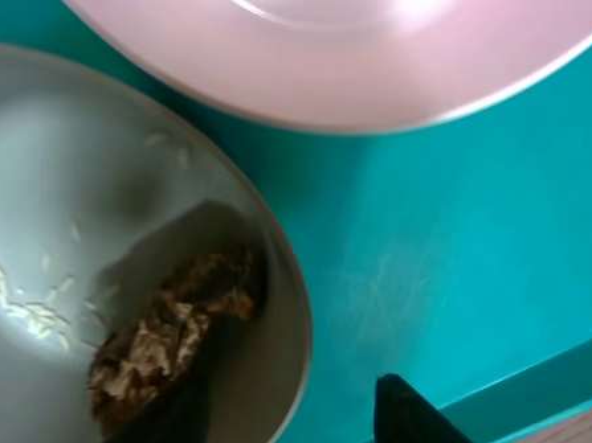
pre-approach gripper alignment for the white bowl @ (15,226)	Left: 8.0 centimeters, up: 2.1 centimeters
forward gap from the jaw tips along the gripper's pointing direction to the white bowl @ (15,226)	4.2 centimeters
